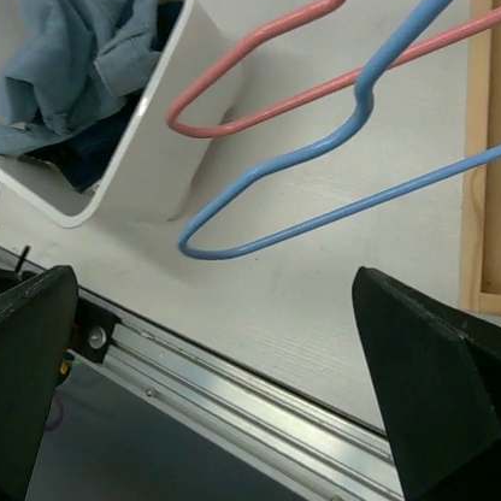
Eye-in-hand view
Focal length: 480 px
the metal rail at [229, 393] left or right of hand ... right
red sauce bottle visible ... no
